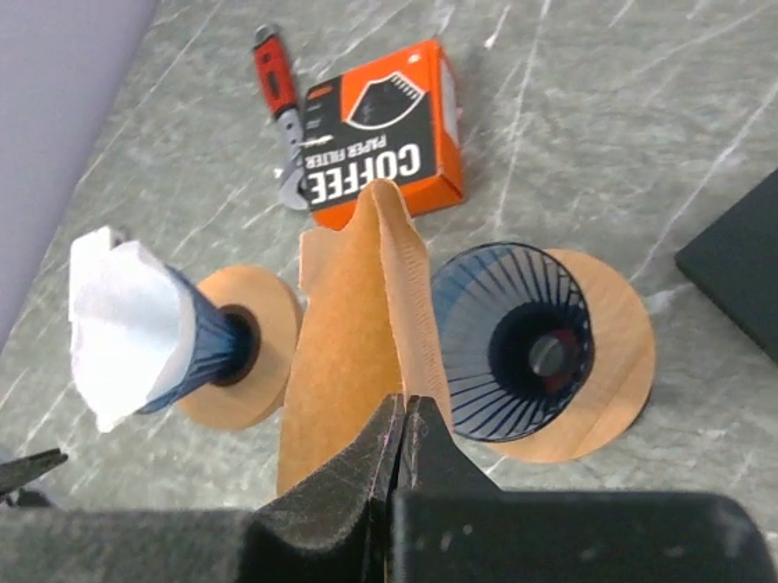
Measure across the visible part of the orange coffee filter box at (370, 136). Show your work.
Real size ≈ 14.1 cm
Endpoints: (303, 149), (455, 121)
Size in pixels = √((455 − 303)² + (149 − 121)²) = 155 px
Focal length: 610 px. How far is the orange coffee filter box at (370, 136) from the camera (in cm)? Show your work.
Depth = focal length × real size / size in pixels = 610 × 14.1 / 155 = 55.5 cm
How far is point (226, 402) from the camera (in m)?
0.423
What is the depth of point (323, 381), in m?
0.147
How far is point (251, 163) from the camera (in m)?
0.661
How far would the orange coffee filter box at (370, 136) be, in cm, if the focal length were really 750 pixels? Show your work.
Depth = focal length × real size / size in pixels = 750 × 14.1 / 155 = 68.2 cm
